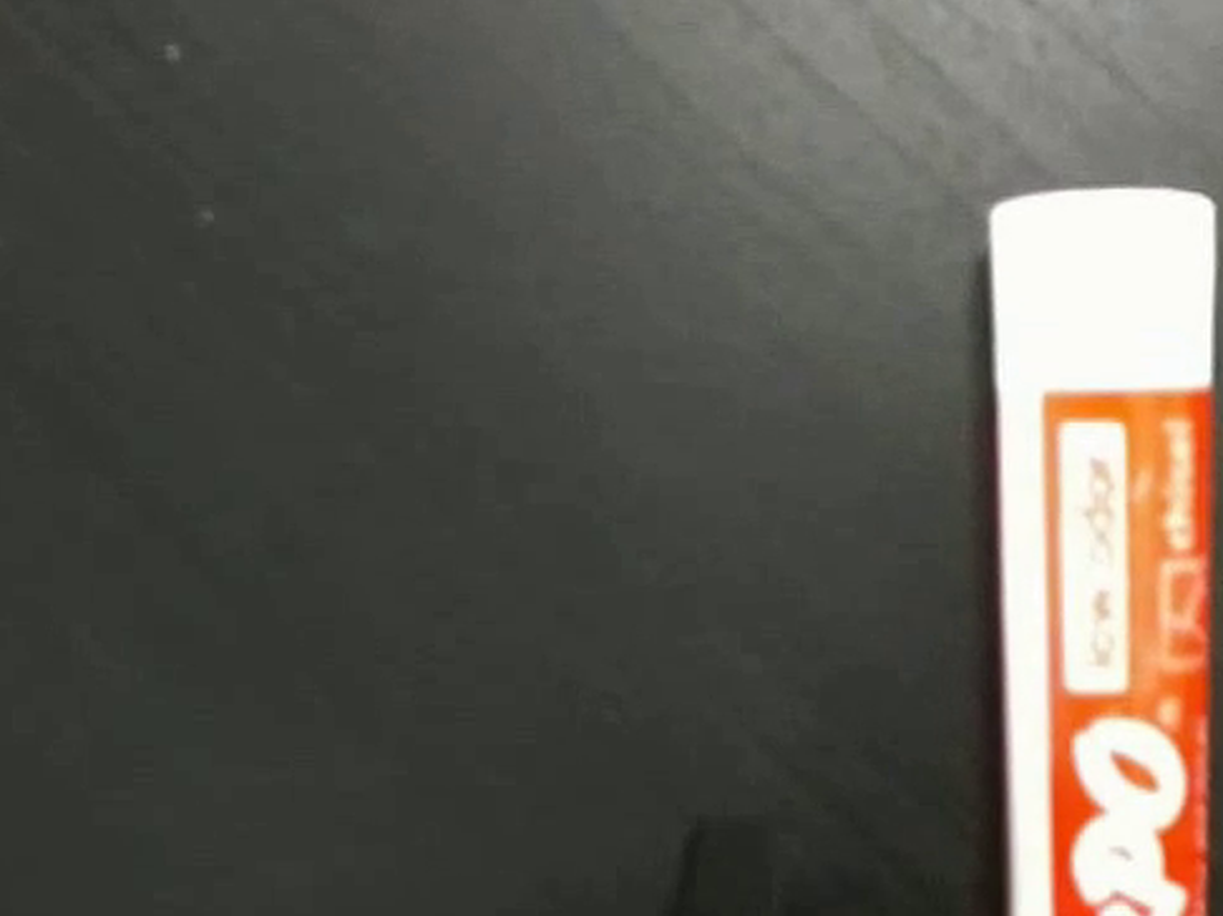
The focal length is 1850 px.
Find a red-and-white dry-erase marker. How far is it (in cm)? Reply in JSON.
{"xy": [1111, 247], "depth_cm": 15.5}
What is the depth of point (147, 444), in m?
0.167
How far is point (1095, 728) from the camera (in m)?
0.158
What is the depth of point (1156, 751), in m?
0.159
